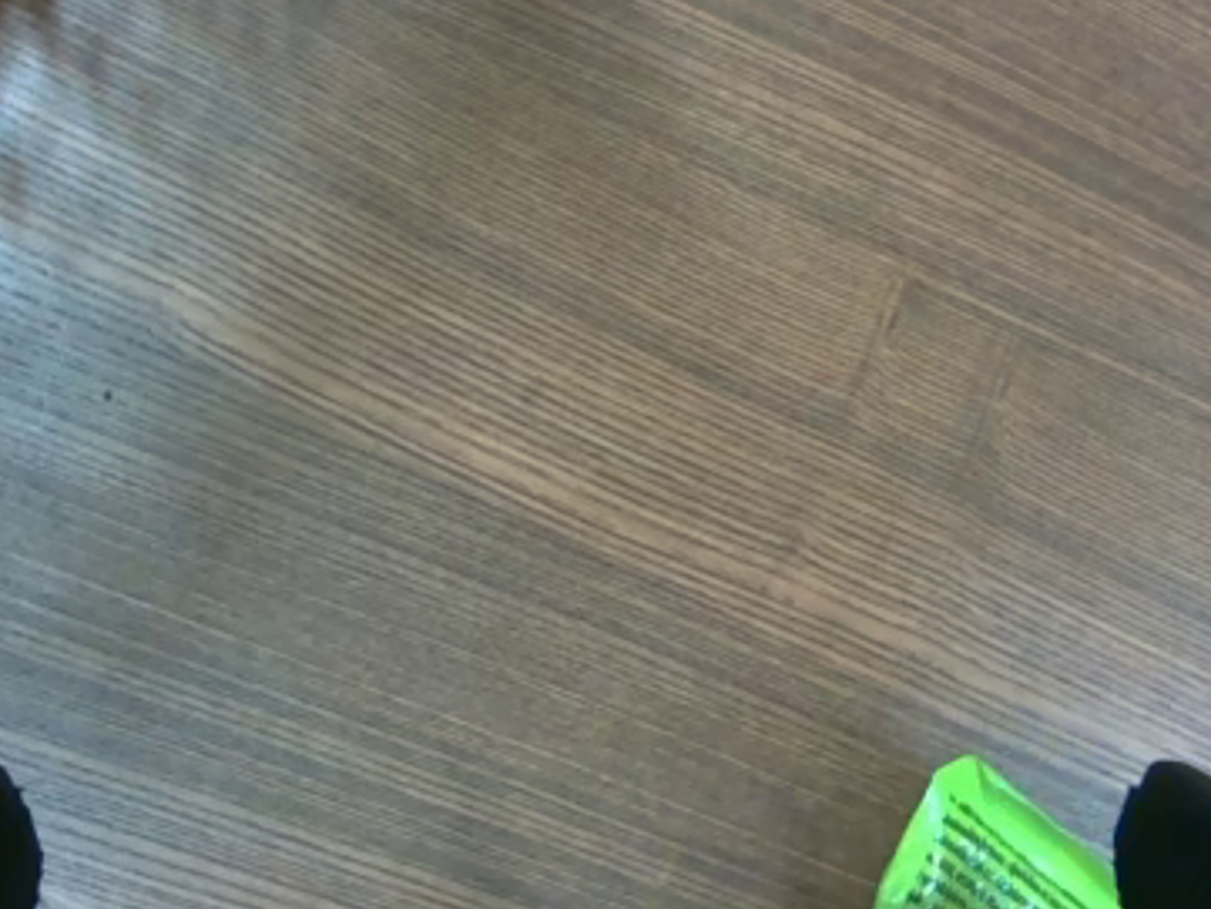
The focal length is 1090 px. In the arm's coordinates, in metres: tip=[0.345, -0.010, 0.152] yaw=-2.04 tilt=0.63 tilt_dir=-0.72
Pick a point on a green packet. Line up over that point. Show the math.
Green packet: at (994, 890)
Where the gripper would land: (454, 687)
Offset right in the image ≈ 0.128 m
Offset up in the image ≈ -0.046 m
Image right, in the arm's axes = (cos(yaw), sin(yaw)) = (cos(-2.04), sin(-2.04)) = (-0.452, -0.892)
Image up, in the arm's axes = (-sin(yaw), cos(yaw)) = (0.892, -0.452)
Move = offset right * image right + offset up * image up = 0.128 * (-0.452, -0.892) + (-0.046) * (0.892, -0.452) = (-0.099, -0.093) m
New position = tip + move = (0.345, -0.010) + (-0.099, -0.093) = (0.246, -0.103) m
Length of the move = sqrt((-0.099)^2 + (-0.093)^2) = 0.136 m
Already lined up (within 0.02 m)? 0.136 >= 0.02, so no
